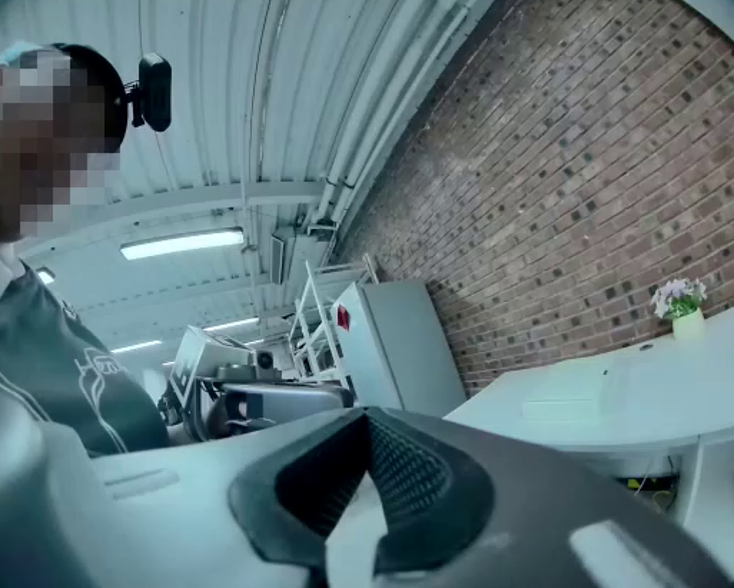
Q: What depth would a depth sensor at the camera report for the surface at <431, 428>? In cm, please. Reply in plain English.
A: Close to 8.0 cm.
Q: what depth is the surface at <462, 324> at
In cm, please. Reply in plain English.
A: The camera is 135.7 cm from the surface at <462, 324>.
Q: distance camera the surface at <554, 205>
In cm, please. Reply in plain English.
A: The camera is 76.5 cm from the surface at <554, 205>.
